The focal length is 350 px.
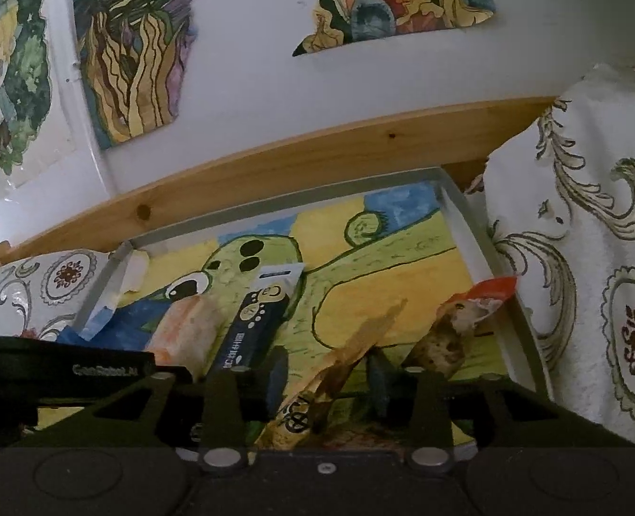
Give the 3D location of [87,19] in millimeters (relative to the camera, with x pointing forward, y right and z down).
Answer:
(329, -320, -334)

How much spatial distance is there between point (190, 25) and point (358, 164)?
270mm

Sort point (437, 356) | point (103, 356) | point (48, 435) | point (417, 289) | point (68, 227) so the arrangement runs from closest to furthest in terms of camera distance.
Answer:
point (48, 435)
point (103, 356)
point (437, 356)
point (417, 289)
point (68, 227)

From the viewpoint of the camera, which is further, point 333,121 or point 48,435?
point 333,121

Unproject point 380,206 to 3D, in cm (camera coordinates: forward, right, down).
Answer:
(32.1, 5.8, -4.7)

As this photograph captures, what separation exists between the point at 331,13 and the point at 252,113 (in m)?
0.149

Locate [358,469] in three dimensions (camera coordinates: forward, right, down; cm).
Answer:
(5.2, 0.7, 3.5)

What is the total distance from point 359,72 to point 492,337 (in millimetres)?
310

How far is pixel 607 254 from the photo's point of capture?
0.144 m

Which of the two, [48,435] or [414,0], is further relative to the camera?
[414,0]

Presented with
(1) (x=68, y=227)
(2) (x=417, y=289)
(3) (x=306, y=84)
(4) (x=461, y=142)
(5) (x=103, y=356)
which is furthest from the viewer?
(1) (x=68, y=227)

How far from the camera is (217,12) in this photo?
331mm

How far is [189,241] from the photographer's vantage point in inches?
14.54

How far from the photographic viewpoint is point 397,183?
32.3 cm

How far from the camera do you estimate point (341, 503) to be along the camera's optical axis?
0.044 m

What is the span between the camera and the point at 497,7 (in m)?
0.292

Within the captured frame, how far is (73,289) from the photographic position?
0.317 meters

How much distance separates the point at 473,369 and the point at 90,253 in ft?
1.342

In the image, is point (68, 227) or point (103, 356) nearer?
point (103, 356)

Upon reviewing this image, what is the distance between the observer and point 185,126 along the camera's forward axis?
0.396 meters

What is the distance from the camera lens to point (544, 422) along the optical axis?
58mm

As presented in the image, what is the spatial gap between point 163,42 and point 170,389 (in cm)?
43.0

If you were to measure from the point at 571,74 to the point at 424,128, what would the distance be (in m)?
0.235
